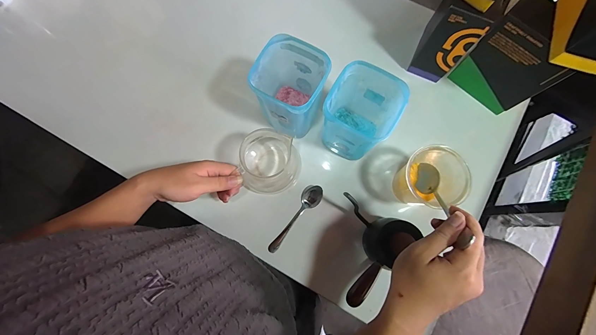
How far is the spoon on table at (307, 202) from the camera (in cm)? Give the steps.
Opposite edges: (317, 185), (275, 252)
Physical size ~ 13.7 cm
Apparent size = sqrt((317 - 275)**2 + (252 - 185)**2) = 79 px
Focal length ~ 270 px
Distance = focal length * physical size / apparent size = 270 * 13.7 / 79 = 46.8 cm
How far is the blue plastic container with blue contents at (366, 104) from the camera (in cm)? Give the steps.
Opposite edges: (384, 70), (338, 155)
Physical size ~ 15.5 cm
Apparent size = sqrt((384 - 338)**2 + (155 - 70)**2) = 97 px
Distance = focal length * physical size / apparent size = 270 * 15.5 / 97 = 43.1 cm
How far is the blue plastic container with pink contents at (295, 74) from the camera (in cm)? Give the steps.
Opposite edges: (309, 43), (274, 129)
Physical size ~ 15.0 cm
Apparent size = sqrt((309 - 274)**2 + (129 - 43)**2) = 93 px
Distance = focal length * physical size / apparent size = 270 * 15.0 / 93 = 43.5 cm
